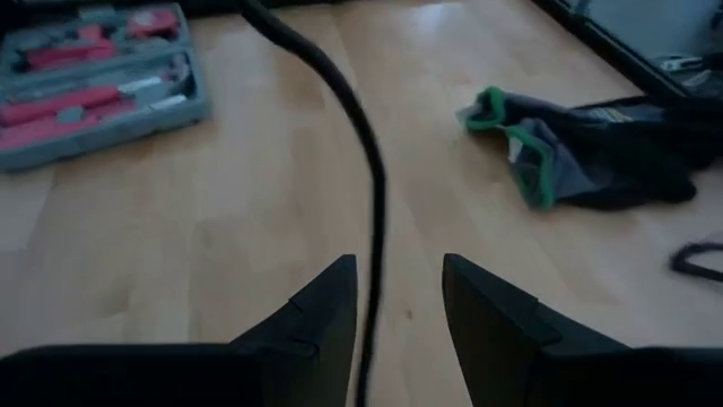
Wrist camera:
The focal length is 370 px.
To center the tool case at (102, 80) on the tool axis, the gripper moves 29.8 centimeters left and 4.4 centimeters up.
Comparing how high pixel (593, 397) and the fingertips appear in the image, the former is lower.
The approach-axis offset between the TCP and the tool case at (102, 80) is 32.3 centimeters.
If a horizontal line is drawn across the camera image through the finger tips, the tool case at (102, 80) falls above it.
